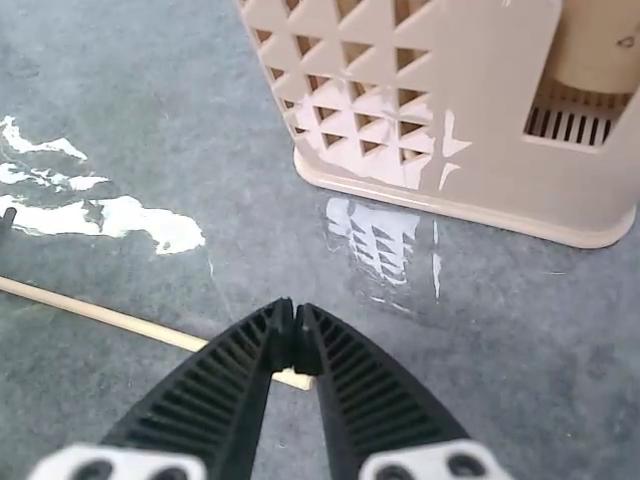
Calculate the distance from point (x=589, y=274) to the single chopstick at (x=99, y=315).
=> roughly 20.5 centimeters
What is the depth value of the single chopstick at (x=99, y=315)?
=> roughly 20.5 centimeters
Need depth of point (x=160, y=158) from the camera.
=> roughly 24.0 centimeters
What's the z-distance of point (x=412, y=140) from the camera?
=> roughly 15.9 centimeters
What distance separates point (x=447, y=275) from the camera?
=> roughly 18.3 centimeters
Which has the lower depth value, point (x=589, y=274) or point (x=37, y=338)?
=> point (x=589, y=274)
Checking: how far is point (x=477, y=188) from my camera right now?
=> roughly 17.2 centimeters
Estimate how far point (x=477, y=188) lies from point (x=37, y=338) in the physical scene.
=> roughly 20.0 centimeters
